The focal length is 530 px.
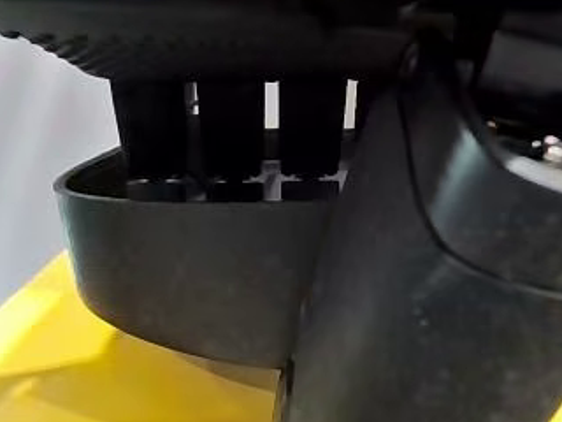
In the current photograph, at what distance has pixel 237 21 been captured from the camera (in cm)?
6.1

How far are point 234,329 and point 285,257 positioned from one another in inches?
0.67

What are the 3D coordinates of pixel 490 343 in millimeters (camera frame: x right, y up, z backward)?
(26, -16, -66)

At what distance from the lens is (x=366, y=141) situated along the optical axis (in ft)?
0.24

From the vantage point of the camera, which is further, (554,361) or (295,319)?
(295,319)

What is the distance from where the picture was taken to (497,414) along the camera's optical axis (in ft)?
0.23

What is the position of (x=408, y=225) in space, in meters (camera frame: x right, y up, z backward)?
(0.016, -0.002, -0.066)

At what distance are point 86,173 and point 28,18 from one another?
57 millimetres

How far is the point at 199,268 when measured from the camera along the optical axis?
9.3 centimetres

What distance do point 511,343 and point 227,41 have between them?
5.1 cm

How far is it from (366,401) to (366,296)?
1.6 cm

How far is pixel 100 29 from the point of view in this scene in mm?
64

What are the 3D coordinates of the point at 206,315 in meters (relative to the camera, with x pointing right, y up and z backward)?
(-0.013, -0.018, -0.096)

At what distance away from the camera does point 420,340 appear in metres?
0.07

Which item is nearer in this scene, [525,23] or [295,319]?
[525,23]

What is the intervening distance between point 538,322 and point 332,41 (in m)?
0.04

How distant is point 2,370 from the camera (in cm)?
14.7

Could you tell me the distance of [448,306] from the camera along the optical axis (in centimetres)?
6.6

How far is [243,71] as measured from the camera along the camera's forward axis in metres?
0.08
